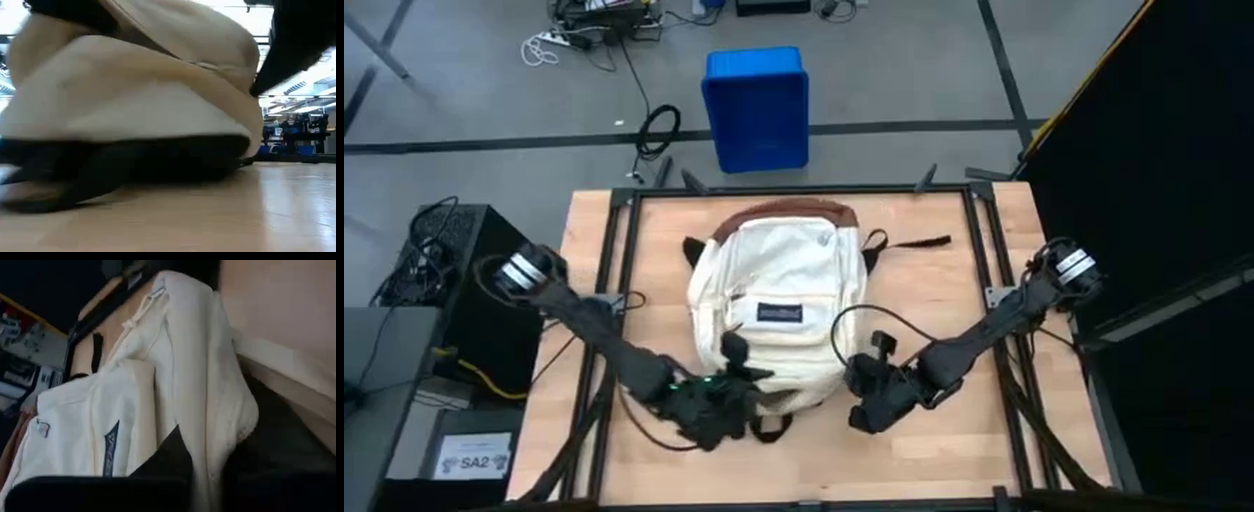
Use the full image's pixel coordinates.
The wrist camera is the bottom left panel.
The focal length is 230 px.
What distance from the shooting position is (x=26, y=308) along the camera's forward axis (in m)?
1.41

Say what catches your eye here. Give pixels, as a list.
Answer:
- backpack [176, 386]

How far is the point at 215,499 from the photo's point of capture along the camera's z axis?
0.07 metres

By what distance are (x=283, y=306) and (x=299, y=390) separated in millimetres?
233

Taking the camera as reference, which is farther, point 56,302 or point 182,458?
point 56,302

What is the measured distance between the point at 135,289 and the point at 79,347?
0.899ft

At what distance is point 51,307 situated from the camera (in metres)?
1.39

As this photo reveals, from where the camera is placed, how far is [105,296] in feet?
2.40

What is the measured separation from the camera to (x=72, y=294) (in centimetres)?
127.0

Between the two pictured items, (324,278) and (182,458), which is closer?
(182,458)

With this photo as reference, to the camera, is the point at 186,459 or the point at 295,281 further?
the point at 295,281

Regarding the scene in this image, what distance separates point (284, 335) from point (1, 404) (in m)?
4.34

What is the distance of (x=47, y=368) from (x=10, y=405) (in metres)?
0.83

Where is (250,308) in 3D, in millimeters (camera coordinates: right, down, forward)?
(121, -113, 330)

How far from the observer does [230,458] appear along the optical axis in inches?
2.56

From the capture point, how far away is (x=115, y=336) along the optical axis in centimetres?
57.2

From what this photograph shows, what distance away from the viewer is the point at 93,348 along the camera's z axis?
63.6cm

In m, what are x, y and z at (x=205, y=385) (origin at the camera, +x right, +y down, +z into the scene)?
(0.016, 0.000, 0.096)
